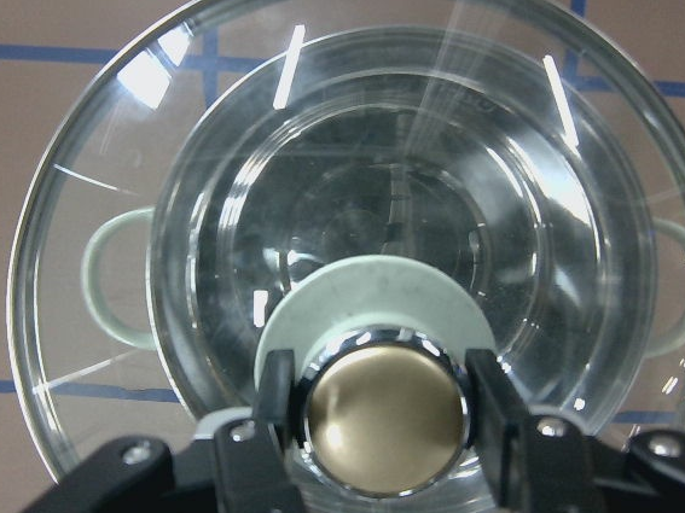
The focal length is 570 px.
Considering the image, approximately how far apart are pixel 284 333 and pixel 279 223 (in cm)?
13.1

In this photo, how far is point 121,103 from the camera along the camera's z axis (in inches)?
7.56

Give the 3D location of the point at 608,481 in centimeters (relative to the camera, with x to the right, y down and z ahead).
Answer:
(4.7, 4.0, 10.0)

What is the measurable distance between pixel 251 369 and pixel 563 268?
0.160 m

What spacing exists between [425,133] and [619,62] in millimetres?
92

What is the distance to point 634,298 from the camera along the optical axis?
0.789 feet

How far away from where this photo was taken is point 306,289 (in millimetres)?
157

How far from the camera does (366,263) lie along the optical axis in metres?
0.157

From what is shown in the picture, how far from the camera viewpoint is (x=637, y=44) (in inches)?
14.77

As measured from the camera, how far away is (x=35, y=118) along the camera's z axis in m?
0.383

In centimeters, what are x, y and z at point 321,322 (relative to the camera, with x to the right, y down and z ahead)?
(-0.6, 1.8, 15.3)

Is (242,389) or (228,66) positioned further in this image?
(228,66)

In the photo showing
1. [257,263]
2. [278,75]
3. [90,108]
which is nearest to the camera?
[90,108]

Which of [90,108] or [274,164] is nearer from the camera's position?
[90,108]

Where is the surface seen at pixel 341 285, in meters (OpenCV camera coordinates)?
(0.000, 0.008, 0.155)

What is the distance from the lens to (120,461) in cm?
10.0

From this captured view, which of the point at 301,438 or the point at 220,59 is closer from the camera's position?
the point at 301,438

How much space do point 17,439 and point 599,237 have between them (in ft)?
1.371

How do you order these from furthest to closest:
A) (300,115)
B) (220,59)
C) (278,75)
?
(220,59) → (300,115) → (278,75)

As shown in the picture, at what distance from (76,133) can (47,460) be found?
0.116m

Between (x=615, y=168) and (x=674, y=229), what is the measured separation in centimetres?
3.2

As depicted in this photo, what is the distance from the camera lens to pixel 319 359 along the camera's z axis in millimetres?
139

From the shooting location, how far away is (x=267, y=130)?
25.9cm
